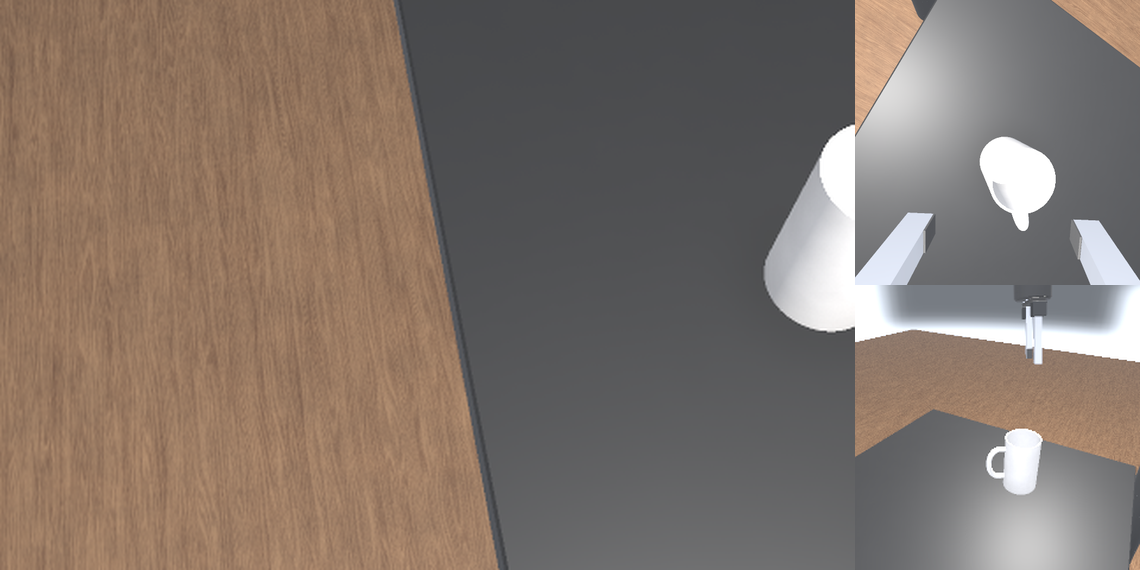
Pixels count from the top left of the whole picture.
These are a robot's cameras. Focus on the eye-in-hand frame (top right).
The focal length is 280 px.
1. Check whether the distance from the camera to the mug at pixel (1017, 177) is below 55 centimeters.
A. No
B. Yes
B
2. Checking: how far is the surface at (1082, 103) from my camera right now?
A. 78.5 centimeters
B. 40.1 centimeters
B
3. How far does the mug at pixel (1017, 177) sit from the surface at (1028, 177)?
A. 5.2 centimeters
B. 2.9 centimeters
B
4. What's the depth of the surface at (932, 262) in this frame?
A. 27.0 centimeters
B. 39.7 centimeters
B
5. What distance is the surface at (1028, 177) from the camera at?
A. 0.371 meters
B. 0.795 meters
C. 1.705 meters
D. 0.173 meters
A
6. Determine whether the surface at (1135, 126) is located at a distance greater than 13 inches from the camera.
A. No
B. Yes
B
